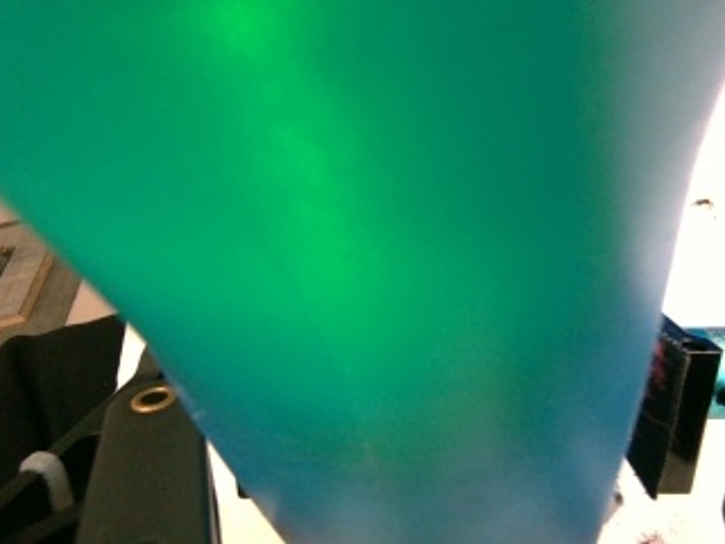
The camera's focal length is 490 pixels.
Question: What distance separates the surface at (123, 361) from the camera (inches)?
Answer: 8.4 inches

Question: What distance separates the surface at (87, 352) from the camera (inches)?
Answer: 13.2 inches

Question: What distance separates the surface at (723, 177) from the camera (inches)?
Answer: 8.1 inches

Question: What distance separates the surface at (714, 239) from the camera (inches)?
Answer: 7.3 inches

